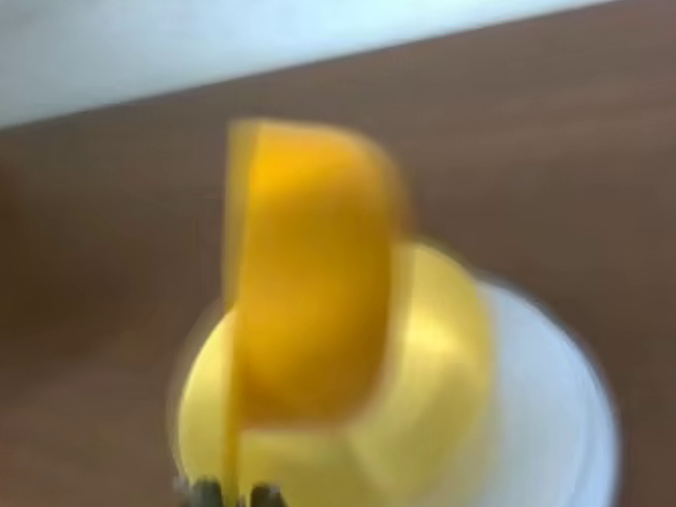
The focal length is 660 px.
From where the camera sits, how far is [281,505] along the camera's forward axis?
82mm

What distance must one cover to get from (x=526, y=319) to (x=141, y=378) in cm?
24.0

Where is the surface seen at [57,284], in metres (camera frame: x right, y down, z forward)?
(-0.230, 0.026, 0.516)

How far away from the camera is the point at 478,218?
0.37 metres

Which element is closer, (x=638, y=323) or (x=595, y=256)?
(x=638, y=323)

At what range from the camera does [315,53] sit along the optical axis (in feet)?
1.91

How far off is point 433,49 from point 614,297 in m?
0.27

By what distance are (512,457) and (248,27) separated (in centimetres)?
46.6

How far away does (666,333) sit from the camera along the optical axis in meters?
0.29

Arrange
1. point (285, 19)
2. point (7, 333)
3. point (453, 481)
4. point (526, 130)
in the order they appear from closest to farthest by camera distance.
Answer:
1. point (453, 481)
2. point (526, 130)
3. point (7, 333)
4. point (285, 19)

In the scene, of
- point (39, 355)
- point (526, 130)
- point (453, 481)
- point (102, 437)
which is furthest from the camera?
point (39, 355)

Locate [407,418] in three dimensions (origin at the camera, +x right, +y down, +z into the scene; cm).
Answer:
(2.5, 6.2, 25.2)

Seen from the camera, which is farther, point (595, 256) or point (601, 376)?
point (595, 256)

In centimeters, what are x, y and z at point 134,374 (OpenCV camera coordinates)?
(-12.8, 7.6, 40.2)

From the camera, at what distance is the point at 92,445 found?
0.37m

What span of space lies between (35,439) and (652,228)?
369 mm

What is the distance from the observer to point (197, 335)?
1.324 feet

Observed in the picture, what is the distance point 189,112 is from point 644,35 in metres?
0.38

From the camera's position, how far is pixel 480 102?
17.47 inches

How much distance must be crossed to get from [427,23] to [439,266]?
1.085 feet

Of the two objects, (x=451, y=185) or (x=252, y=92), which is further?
(x=252, y=92)

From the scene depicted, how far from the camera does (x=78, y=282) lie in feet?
1.66

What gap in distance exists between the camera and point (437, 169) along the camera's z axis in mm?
415
